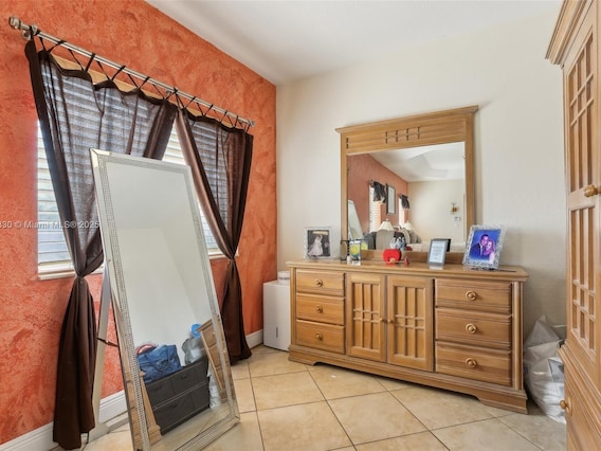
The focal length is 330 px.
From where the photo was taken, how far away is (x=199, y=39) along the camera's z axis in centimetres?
268

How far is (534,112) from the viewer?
242 centimetres

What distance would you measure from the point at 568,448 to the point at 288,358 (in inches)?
79.3

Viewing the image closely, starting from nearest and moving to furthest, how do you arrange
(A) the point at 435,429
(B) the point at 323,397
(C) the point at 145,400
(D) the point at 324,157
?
(C) the point at 145,400
(A) the point at 435,429
(B) the point at 323,397
(D) the point at 324,157

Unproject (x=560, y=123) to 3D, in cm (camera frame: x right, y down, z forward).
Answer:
(184, -72, 234)

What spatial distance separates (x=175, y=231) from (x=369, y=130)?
1.97 meters

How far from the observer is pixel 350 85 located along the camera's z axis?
10.4 ft

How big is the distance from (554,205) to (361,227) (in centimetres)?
146

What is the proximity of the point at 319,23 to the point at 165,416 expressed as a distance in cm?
275

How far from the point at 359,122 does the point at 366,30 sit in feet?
2.51

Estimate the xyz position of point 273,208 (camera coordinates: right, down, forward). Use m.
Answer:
(-0.29, -0.19, 3.54)

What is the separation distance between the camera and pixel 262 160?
3397mm

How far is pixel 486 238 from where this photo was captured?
2403 millimetres

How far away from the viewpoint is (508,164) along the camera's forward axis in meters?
2.51

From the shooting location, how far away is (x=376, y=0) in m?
2.28

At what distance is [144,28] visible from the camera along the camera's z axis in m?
2.26

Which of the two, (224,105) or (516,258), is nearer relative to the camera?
(516,258)

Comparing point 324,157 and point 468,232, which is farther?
point 324,157

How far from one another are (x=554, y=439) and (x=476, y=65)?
2.56 metres

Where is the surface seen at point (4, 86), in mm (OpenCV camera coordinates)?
(-1423, -670, 1605)

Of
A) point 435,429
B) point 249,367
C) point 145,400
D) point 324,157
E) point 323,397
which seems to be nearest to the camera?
point 145,400

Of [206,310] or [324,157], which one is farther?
[324,157]

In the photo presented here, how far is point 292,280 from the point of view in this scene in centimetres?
291
